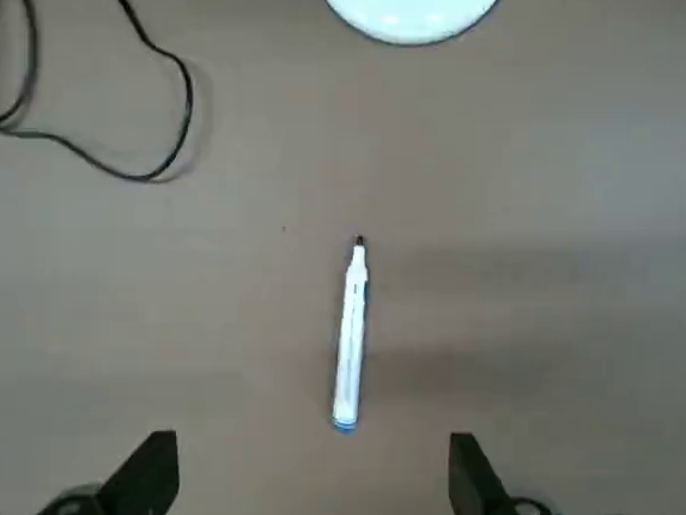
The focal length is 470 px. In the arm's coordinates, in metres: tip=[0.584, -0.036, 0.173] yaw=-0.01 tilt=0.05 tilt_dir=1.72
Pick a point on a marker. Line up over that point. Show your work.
Marker: at (348, 333)
Spot straight below the gripper: (335, 340)
Gap right in the image ~ 0.010 m
Gap up in the image ~ 0.006 m
Image right, in the arm's axes = (cos(yaw), sin(yaw)) = (cos(-0.01), sin(-0.01)) = (1.000, -0.010)
Image up, in the arm's axes = (-sin(yaw), cos(yaw)) = (0.010, 1.000)
Move = gap right * image right + gap up * image up = 0.010 * (1.000, -0.010) + 0.006 * (0.010, 1.000) = (0.010, 0.006) m
New position = tip + move = (0.584, -0.036) + (0.010, 0.006) = (0.594, -0.030) m
Length of the move = sqrt(0.010**2 + 0.006**2) = 0.012 m
Lined up to begin with (within 0.02 m)? 0.012 < 0.02, so yes
